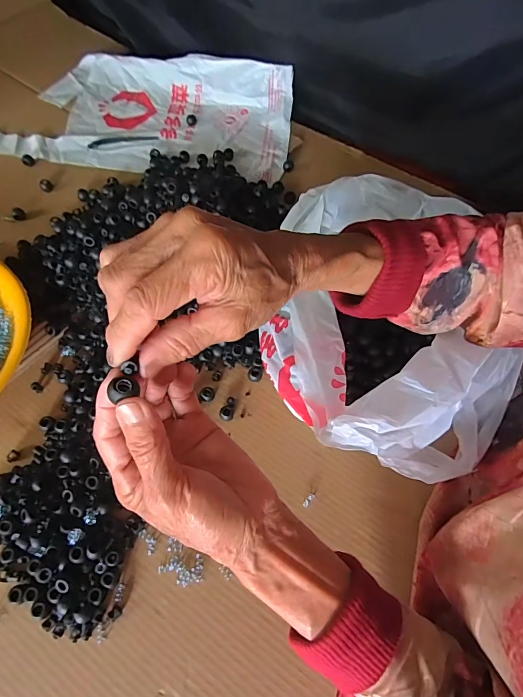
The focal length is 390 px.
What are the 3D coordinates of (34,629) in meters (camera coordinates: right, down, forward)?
(-0.189, 0.236, 0.292)

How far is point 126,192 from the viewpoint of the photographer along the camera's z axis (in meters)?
0.531

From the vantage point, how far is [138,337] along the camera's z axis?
0.182 m

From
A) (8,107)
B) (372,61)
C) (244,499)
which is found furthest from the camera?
(8,107)

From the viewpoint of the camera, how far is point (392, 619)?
0.237 meters

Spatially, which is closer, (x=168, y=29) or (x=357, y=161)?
(x=357, y=161)

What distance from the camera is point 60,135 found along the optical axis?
60.0cm

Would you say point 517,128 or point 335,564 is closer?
point 335,564

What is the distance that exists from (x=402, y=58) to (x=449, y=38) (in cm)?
5.4

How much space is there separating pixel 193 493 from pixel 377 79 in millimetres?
613

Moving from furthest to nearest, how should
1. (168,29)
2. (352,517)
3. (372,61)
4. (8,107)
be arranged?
1. (168,29)
2. (8,107)
3. (372,61)
4. (352,517)

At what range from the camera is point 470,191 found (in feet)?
1.911

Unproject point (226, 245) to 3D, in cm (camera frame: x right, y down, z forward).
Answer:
(-1.7, -4.4, 18.1)

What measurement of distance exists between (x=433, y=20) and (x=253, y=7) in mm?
245

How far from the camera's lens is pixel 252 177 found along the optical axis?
22.98 inches

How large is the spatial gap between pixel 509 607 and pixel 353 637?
0.091 metres

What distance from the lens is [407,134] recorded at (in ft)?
1.981

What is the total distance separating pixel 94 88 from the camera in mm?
665

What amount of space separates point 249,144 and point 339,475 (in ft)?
1.664

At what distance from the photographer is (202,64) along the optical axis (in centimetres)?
64.8

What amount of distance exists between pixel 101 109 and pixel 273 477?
62.4 centimetres

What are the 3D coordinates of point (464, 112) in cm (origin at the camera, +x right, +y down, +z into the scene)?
(25.6, -29.5, 55.3)

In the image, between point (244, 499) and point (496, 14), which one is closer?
point (244, 499)
